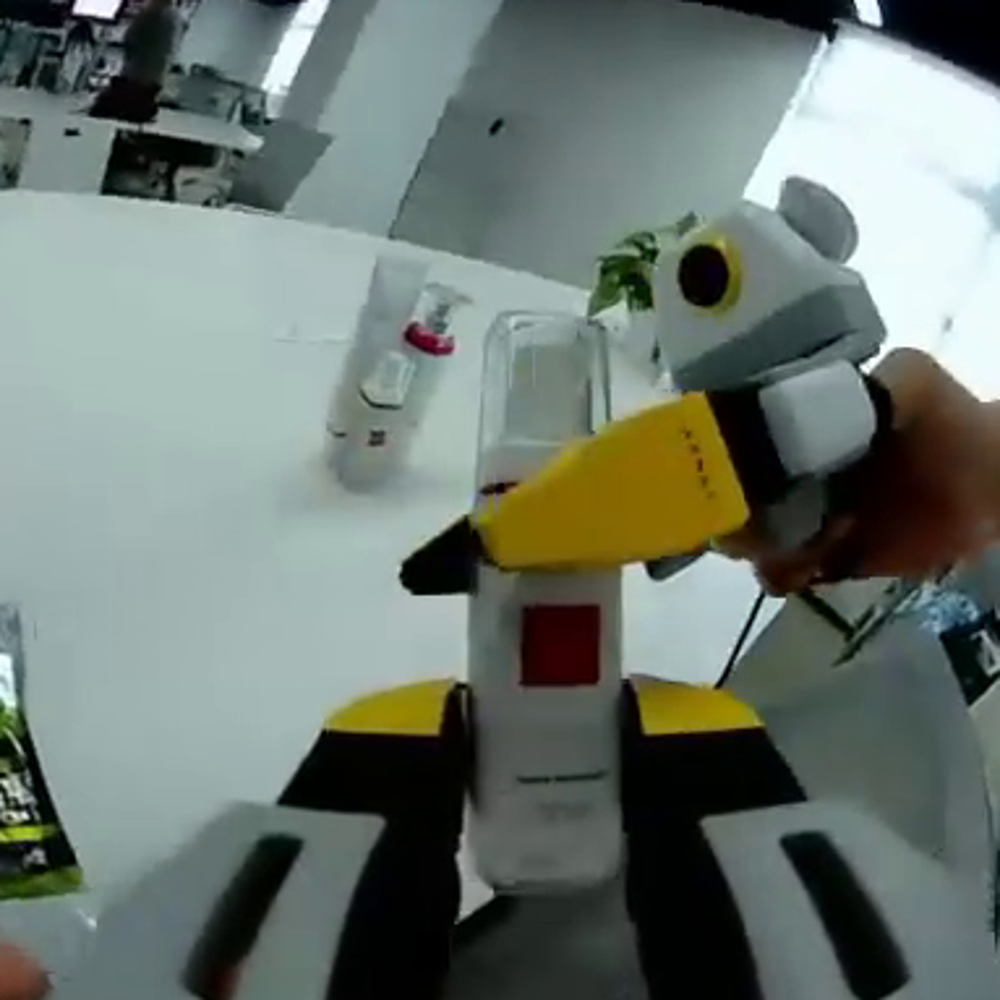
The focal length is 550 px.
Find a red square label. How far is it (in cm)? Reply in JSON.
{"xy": [541, 667], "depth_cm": 9.7}
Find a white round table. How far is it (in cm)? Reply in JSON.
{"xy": [144, 434], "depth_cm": 35.2}
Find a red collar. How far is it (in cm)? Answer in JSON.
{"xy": [429, 343], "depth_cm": 42.9}
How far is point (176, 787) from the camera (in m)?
0.171
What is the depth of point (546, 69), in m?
2.980
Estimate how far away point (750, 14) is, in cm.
226.2
